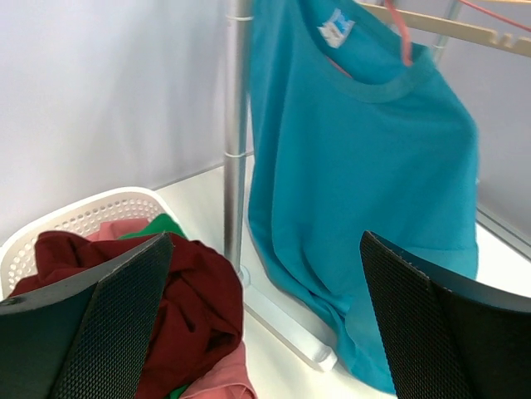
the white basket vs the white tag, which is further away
the white basket

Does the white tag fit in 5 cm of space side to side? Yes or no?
yes

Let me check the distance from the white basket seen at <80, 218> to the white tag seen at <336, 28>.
about 46.5 cm

